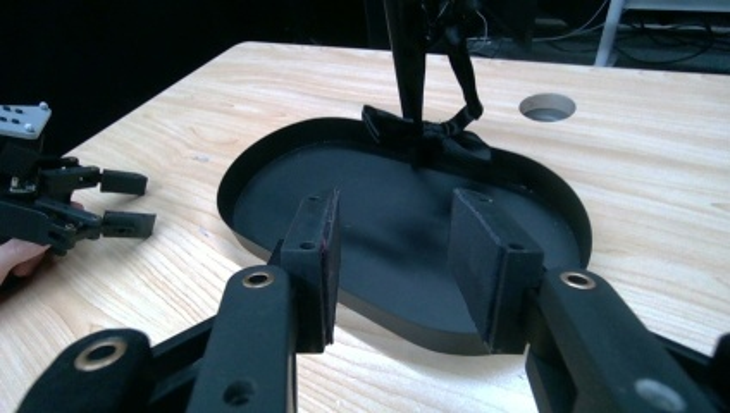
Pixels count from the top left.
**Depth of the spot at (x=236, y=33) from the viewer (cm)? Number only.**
129.1

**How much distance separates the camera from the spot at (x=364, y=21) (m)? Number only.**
1.547

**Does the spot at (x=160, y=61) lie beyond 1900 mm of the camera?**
No.

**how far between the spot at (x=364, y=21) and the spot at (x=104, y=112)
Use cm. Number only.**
103.0

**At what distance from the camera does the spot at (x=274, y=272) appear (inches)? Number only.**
2.8

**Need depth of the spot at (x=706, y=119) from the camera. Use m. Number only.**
0.303

